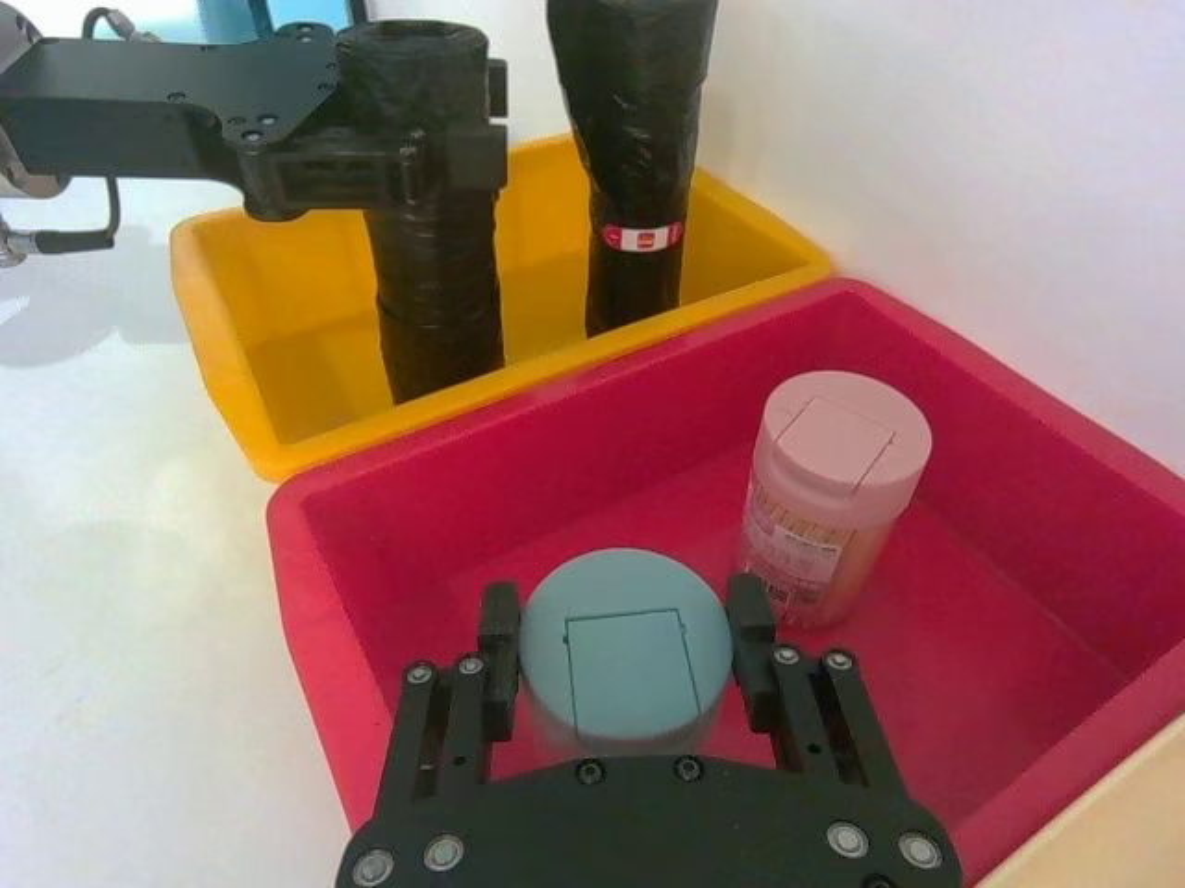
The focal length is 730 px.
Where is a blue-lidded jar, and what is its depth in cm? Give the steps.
Location: (623, 674)
Opposite edges: (519, 649), (732, 649)
Apparent span = 732 - 519 = 213 px
True span ~ 4.4 cm
Distance from the camera = focal length * true span / apparent span = 730 * 4.4 / 213 = 15.1 cm
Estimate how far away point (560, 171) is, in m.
0.401
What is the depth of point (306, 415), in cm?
34.0
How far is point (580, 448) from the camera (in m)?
0.265
